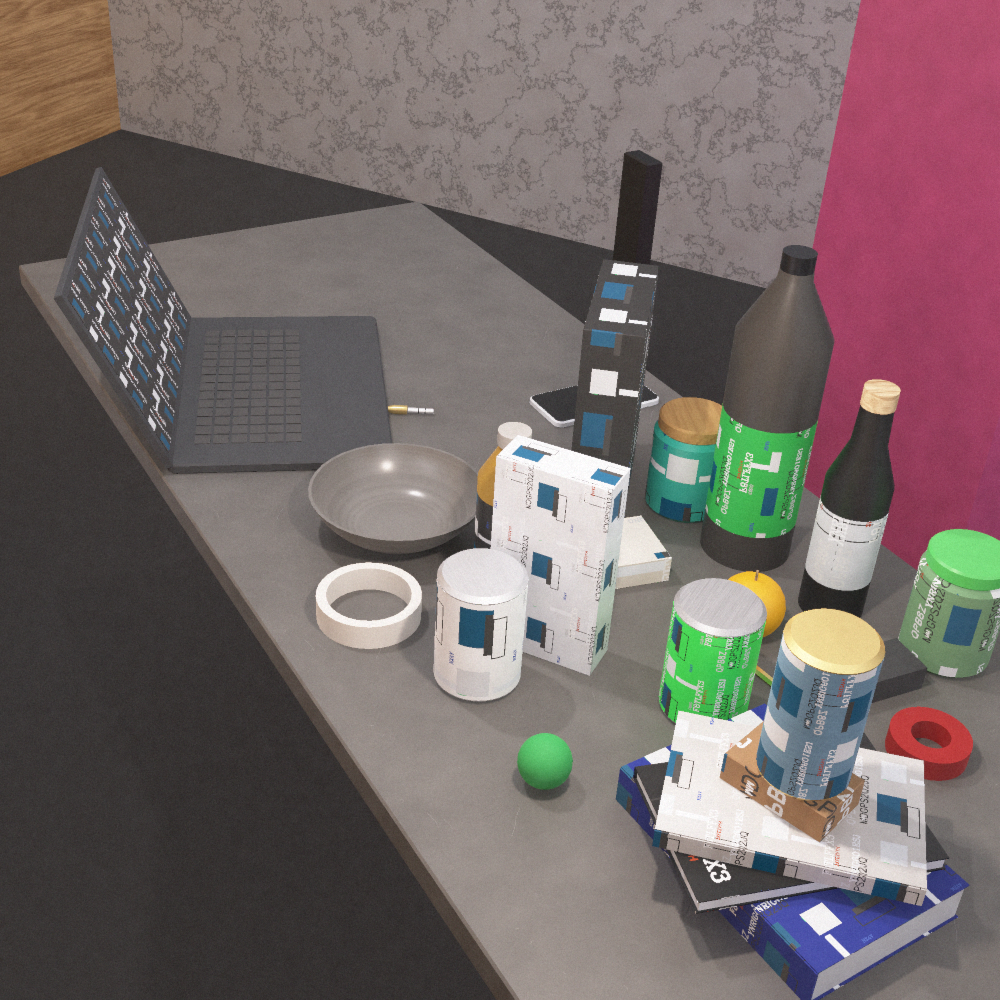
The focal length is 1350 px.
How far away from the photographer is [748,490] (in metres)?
1.25

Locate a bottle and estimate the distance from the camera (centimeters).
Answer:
(853, 509), 116.4 centimeters

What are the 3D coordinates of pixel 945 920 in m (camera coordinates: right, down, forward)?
(0.316, 0.298, 0.954)

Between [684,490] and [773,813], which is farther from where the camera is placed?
[684,490]

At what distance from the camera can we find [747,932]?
0.93m

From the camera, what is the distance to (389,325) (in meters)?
1.69

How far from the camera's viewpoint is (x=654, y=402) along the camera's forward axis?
1553 mm

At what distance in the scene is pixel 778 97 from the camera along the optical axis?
11.699 ft

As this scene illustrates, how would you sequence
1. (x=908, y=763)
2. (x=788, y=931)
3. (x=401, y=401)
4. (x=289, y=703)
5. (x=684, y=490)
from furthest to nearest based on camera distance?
1. (x=289, y=703)
2. (x=401, y=401)
3. (x=684, y=490)
4. (x=908, y=763)
5. (x=788, y=931)

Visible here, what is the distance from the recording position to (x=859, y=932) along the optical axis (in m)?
0.90

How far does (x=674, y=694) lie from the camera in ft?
3.59

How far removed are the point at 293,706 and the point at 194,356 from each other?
88.8 cm

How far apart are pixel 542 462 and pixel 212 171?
358.7cm

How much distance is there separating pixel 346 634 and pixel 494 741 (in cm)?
17.1

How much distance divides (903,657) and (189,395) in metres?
0.81

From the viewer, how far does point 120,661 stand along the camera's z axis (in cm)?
236.2

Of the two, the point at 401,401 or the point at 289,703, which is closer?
the point at 401,401

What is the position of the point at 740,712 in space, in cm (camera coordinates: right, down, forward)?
(19.6, 17.3, 109.8)
